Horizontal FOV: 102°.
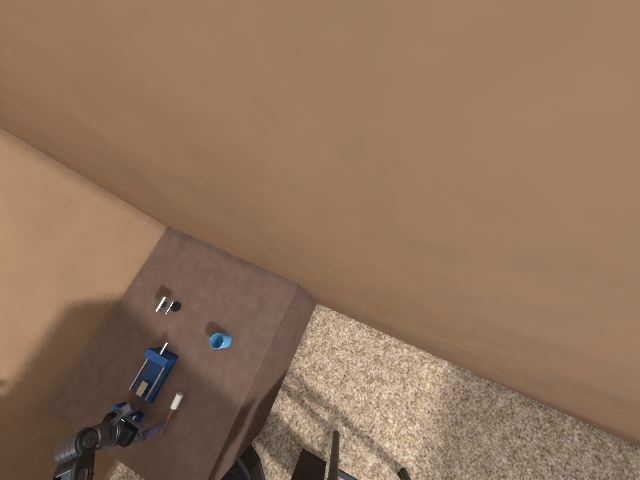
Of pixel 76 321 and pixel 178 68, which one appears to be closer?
pixel 178 68

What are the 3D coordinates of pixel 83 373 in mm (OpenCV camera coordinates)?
(-971, 548, 1069)

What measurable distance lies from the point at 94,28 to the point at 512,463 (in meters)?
2.276

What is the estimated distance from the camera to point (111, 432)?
75.6 cm

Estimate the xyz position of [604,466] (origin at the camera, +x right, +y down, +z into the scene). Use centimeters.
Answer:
(156.7, 124.7, 143.4)

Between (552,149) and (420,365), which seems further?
(420,365)

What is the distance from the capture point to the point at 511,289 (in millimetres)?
259

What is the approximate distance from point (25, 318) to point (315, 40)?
4.299 feet

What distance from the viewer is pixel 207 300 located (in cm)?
112.5

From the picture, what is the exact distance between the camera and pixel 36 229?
0.824 metres

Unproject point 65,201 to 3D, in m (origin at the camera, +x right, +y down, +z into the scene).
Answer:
(-0.850, -0.129, 0.869)

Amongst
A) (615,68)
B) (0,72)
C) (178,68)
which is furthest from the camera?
(0,72)

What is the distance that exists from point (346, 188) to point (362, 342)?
1.724 metres

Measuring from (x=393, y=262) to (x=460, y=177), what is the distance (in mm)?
198

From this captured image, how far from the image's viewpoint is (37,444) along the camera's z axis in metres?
1.089

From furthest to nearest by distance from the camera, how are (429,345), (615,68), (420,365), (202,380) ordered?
(420,365) → (429,345) → (202,380) → (615,68)

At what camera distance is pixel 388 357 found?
1.708 metres

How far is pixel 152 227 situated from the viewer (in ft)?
4.040

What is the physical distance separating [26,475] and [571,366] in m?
1.943

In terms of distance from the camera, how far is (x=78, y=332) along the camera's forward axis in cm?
107.8

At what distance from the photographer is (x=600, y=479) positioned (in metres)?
1.417

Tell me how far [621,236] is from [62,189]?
1238 millimetres

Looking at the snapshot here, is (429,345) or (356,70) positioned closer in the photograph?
(356,70)
